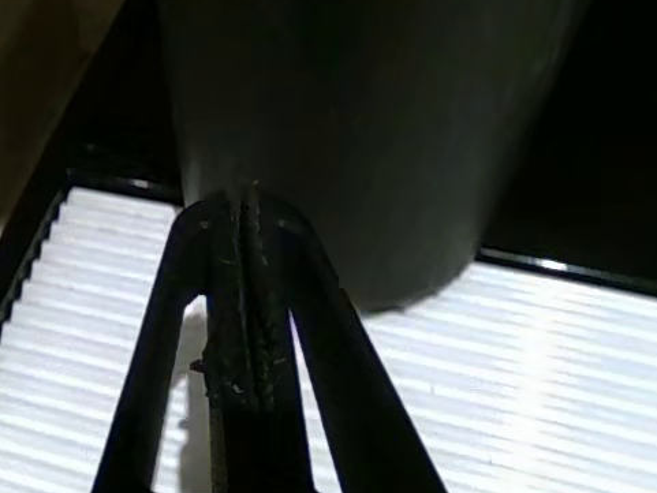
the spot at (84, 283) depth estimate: 16.9 cm
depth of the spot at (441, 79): 12.7 cm
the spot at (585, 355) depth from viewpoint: 16.5 cm
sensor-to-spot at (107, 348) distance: 16.0 cm
